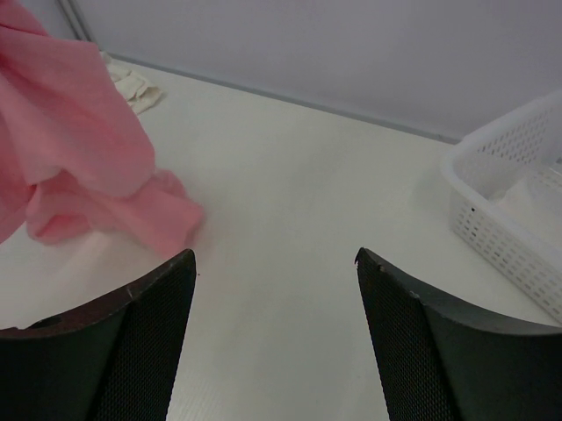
<question>What depth would a depth sensor at the camera report for the spot at (226,129)? Tell me briefly.</question>
<answer>Depth: 58.1 cm.</answer>
<question>Please compare the spot at (41,49) and the spot at (162,74) and say which is nearer to the camera. Tell me briefly.</question>
<answer>The spot at (41,49) sits closer.</answer>
<question>For this image, is the spot at (535,154) less than 30 cm away from the camera? True or false?</question>
<answer>False.</answer>
<question>Along the viewing direction, how far away is the spot at (407,76)? Tell me briefly.</question>
<answer>51.8 cm from the camera.</answer>
<question>At what distance from the camera does the spot at (320,394) appear? Tell me briefly.</question>
<answer>It's roughly 32.7 cm from the lens.</answer>
<question>Estimate the distance from the camera to the spot at (230,371). Tell me briefly.</question>
<answer>Its depth is about 34.5 cm.</answer>
